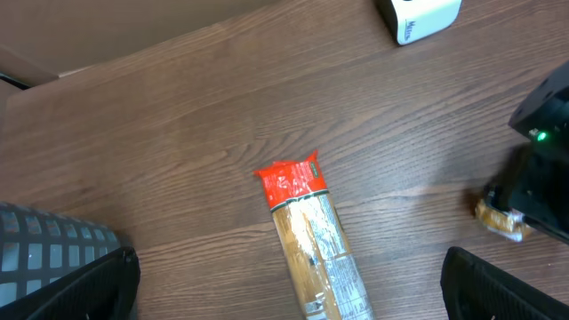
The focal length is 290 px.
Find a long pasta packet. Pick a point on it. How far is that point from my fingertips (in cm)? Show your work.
Where the fingertips would meet: pixel (283, 263), depth ~ 9.5 cm
Long pasta packet: pixel (310, 240), depth ~ 35.0 cm
Forward = object depth - fingertip depth = 35.0 - 9.5 = 25.5 cm
Right of the fingertips ~ 3.1 cm
Down from the fingertips ~ 6.3 cm
Straight-line distance = sqrt(forward**2 + right**2 + down**2) = sqrt(25.5**2 + 3.1**2 + 6.3**2) = 26.4 cm
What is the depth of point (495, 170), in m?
0.362
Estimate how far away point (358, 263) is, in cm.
36.7
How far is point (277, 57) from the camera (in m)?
0.485
